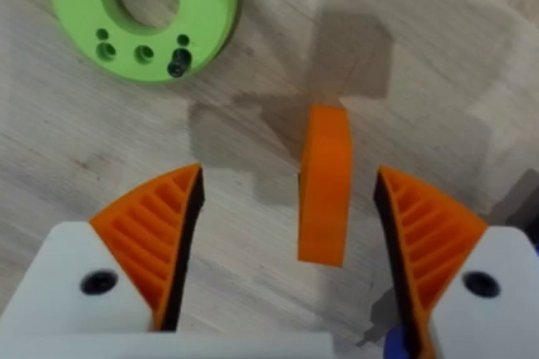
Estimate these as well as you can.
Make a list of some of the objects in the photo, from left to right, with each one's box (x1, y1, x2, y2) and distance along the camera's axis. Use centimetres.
black screw: [81, 269, 118, 296], 9.9 cm
black screw: [168, 48, 192, 78], 22.6 cm
orange plastic block: [299, 105, 353, 267], 20.9 cm
black screw: [463, 271, 501, 298], 9.7 cm

